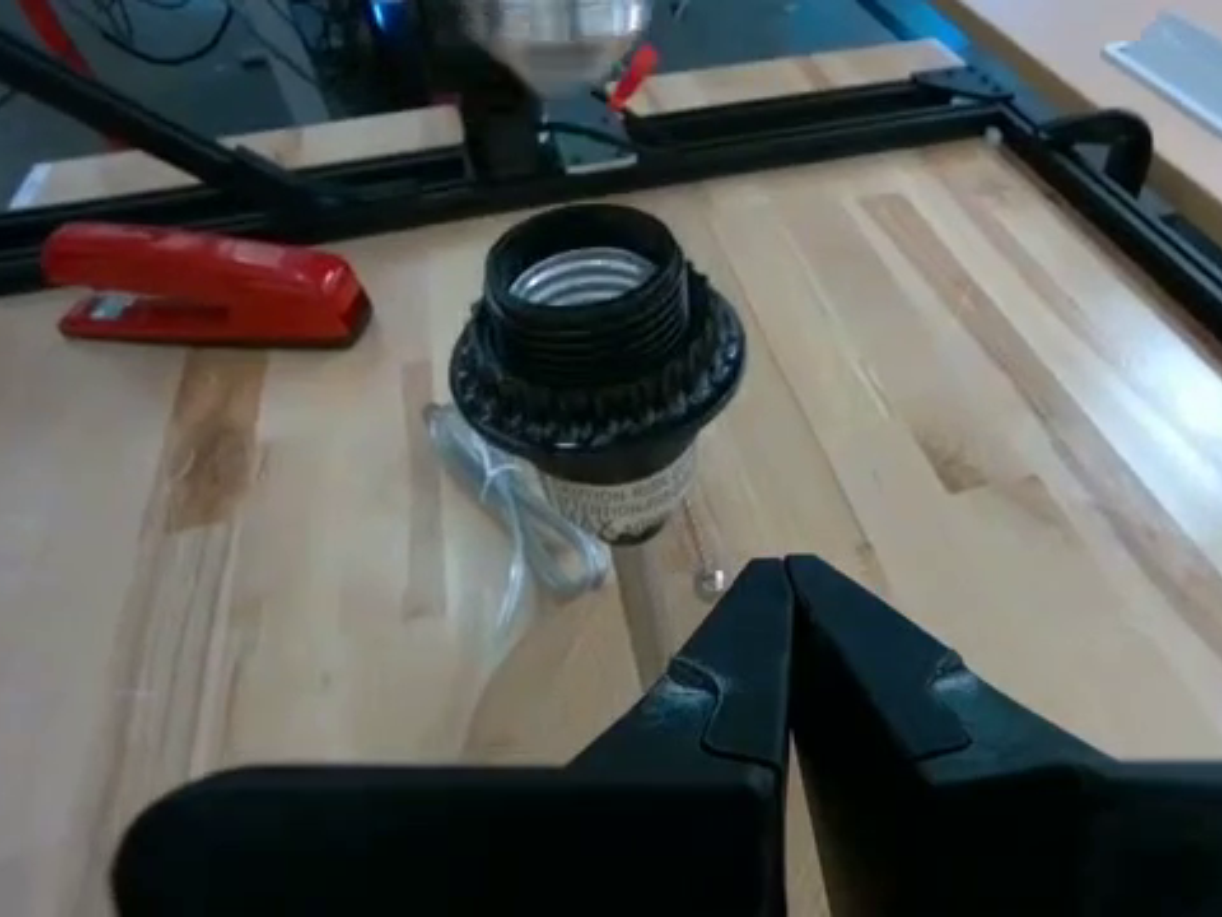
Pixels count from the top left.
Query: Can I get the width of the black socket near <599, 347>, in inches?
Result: Roughly 1.7 inches.
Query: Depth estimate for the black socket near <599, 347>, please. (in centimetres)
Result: The depth is 13.3 centimetres.
